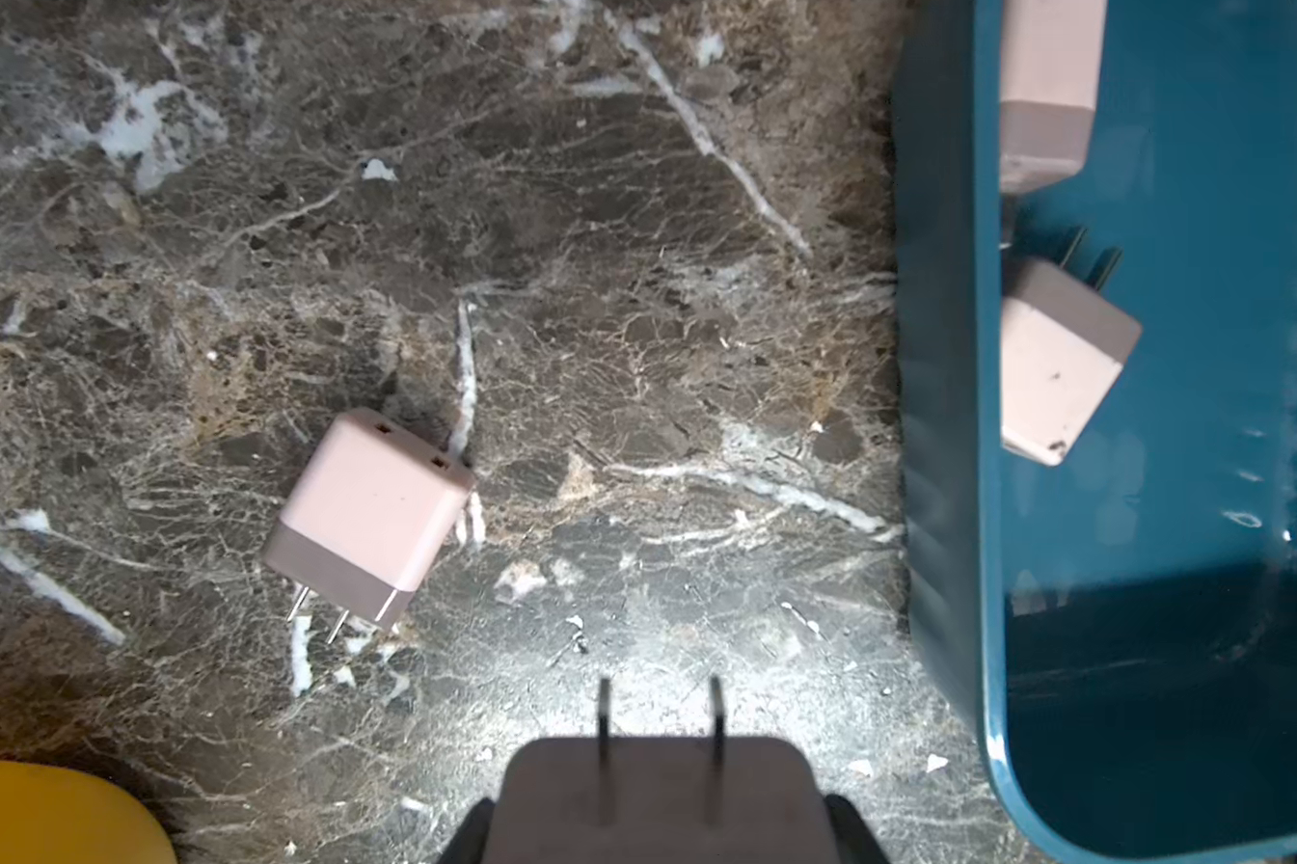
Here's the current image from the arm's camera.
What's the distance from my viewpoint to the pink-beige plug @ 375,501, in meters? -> 0.176 meters
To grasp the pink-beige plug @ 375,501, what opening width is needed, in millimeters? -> 40 millimeters
